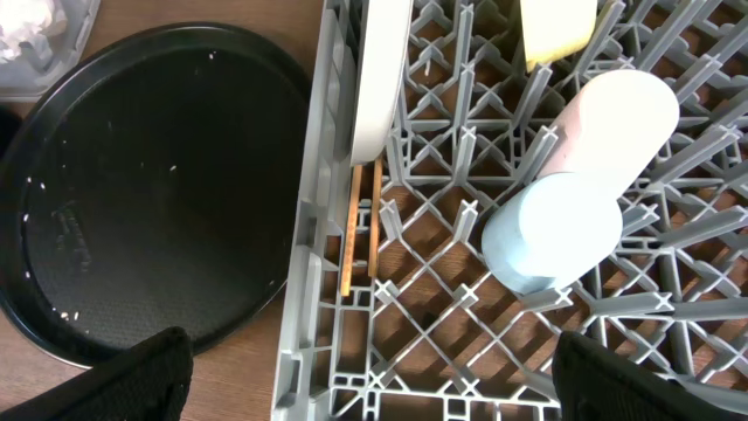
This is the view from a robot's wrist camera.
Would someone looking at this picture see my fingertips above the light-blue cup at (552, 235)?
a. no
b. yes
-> a
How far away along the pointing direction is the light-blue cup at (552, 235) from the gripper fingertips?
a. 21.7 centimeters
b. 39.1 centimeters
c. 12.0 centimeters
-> c
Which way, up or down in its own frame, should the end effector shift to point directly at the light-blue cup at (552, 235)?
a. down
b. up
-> a
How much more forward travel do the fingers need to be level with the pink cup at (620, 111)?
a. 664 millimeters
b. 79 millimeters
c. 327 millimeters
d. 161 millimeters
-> d
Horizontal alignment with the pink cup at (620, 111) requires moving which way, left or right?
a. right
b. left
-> a
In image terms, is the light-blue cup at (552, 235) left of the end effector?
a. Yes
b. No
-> b
